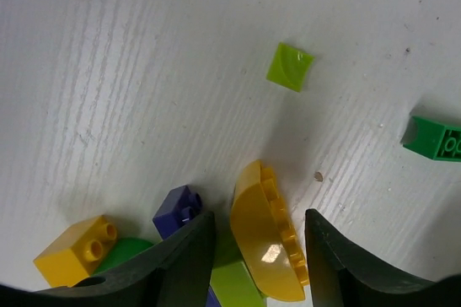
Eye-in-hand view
Relative to the hand, does the small green brick at (x=291, y=63) fall on the left or right?
right
fingertips to the yellow brick at (x=73, y=256) under 4 inches?
yes
Find the distance between the small green brick at (x=291, y=63) and the camera. Give it in inches.
~6 inches
